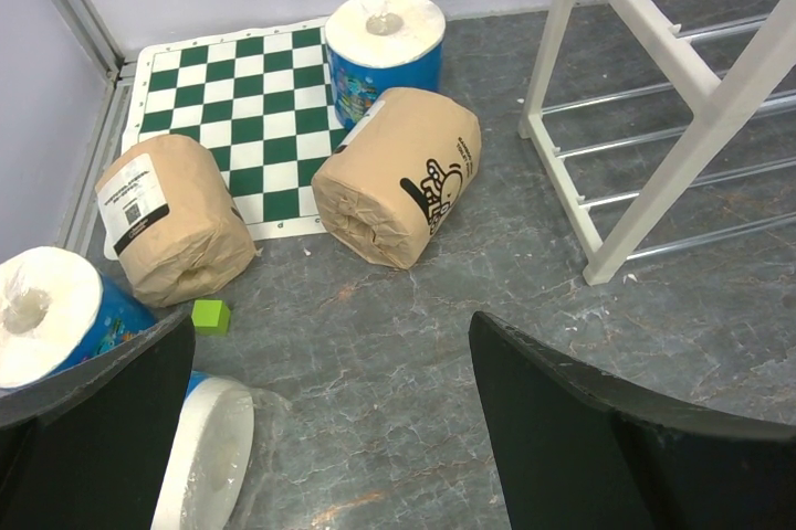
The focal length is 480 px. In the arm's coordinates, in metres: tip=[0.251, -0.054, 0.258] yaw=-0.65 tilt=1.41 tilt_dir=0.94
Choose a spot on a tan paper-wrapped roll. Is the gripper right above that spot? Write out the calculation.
Tan paper-wrapped roll: at (390, 182)
Spot straight below the gripper: (376, 455)
Offset right in the picture: about 0.023 m
Offset up in the picture: about 0.177 m
Picture right, in the arm's axes = (cos(yaw), sin(yaw)) = (cos(-0.65), sin(-0.65)) = (0.796, -0.605)
Picture up, in the arm's axes = (-sin(yaw), cos(yaw)) = (0.605, 0.796)
Move = offset right * picture right + offset up * picture up = 0.023 * (0.796, -0.605) + 0.177 * (0.605, 0.796) = (0.125, 0.127) m
Target = tip + move = (0.251, -0.054) + (0.125, 0.127) = (0.376, 0.073) m
Length of the move = sqrt(0.125^2 + 0.127^2) = 0.178 m
Lined up (within 0.02 m)? 0.178 >= 0.02, so no
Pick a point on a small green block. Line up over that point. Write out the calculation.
Small green block: at (211, 311)
Spot straight below the gripper: (376, 455)
Offset right in the picture: about -0.136 m
Offset up in the picture: about 0.116 m
Picture right, in the arm's axes = (cos(yaw), sin(yaw)) = (cos(-0.65), sin(-0.65)) = (0.796, -0.605)
Picture up, in the arm's axes = (-sin(yaw), cos(yaw)) = (0.605, 0.796)
Move = offset right * picture right + offset up * picture up = -0.136 * (0.796, -0.605) + 0.116 * (0.605, 0.796) = (-0.038, 0.175) m
Target = tip + move = (0.251, -0.054) + (-0.038, 0.175) = (0.213, 0.121) m
Length of the move = sqrt((-0.038)^2 + 0.175^2) = 0.179 m
Lined up already (within 0.02 m)? 0.179 >= 0.02, so no
